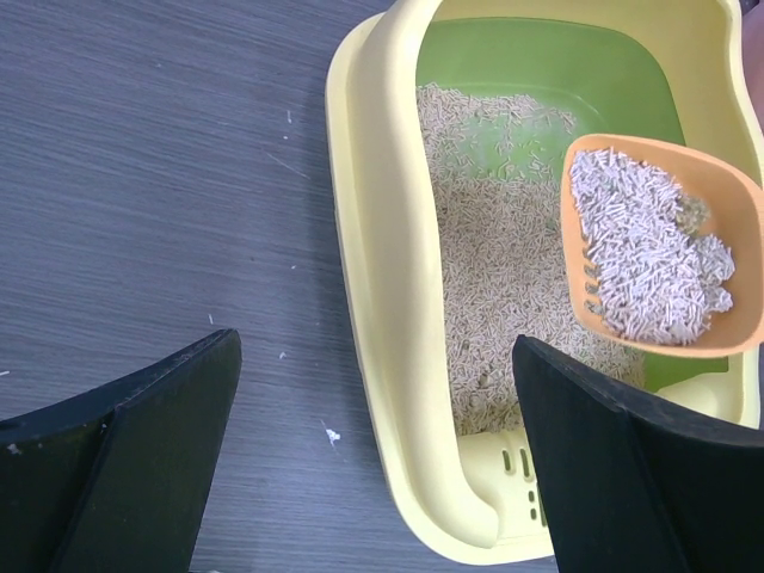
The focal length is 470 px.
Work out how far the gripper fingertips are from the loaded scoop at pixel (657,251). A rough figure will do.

around 16 centimetres

